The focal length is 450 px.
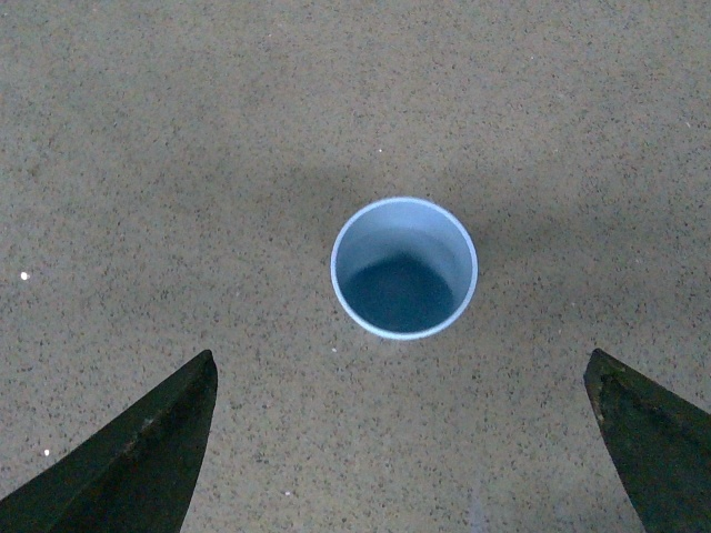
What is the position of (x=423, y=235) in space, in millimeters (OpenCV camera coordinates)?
(44, -23, 281)

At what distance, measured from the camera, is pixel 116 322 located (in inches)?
13.14

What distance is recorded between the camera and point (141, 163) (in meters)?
0.372

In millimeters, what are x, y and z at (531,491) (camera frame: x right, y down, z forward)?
(118, 146, 293)

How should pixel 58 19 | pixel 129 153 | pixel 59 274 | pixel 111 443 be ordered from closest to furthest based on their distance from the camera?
pixel 111 443, pixel 59 274, pixel 129 153, pixel 58 19

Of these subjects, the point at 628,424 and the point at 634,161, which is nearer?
the point at 628,424

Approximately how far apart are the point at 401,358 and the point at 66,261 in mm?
273

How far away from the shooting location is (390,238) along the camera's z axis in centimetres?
28.9

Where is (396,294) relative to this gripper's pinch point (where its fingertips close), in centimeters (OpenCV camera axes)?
(2.1, -0.5, 22.7)

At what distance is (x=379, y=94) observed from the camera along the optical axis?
1.273 feet

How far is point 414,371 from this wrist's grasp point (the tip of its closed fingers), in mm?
224

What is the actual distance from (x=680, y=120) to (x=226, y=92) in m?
0.393

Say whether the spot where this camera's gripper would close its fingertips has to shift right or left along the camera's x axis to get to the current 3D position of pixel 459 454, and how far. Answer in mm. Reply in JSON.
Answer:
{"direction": "right", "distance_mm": 62}

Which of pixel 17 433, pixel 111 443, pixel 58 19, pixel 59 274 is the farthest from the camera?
pixel 58 19

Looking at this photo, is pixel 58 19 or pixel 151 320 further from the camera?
pixel 58 19

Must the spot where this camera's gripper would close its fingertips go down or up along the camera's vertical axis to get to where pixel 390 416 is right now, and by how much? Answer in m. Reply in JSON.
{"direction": "down", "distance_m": 0.079}

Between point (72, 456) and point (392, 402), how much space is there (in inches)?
10.33

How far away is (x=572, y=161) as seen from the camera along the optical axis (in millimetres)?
365

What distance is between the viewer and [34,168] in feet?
1.224

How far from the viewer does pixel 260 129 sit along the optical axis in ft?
1.248

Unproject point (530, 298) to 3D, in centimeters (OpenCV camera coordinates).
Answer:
(13.2, 1.9, 33.3)

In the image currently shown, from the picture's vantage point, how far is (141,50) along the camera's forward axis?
0.407 meters

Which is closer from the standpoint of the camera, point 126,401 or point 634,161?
point 126,401

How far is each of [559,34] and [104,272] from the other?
44.4cm

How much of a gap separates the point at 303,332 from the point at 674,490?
270mm

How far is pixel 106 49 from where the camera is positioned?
40.8cm

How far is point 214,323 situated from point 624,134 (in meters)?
0.369
